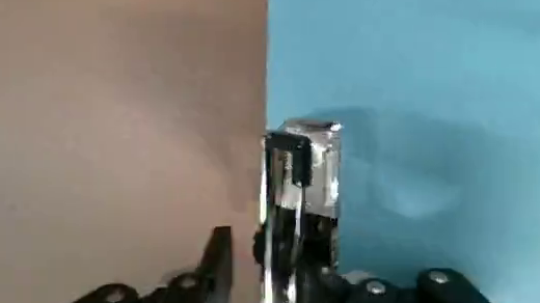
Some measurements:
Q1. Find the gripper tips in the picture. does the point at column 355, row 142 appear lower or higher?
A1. higher

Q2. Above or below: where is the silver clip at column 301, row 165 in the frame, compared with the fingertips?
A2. above

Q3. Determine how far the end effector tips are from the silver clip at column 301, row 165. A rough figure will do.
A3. approx 6cm

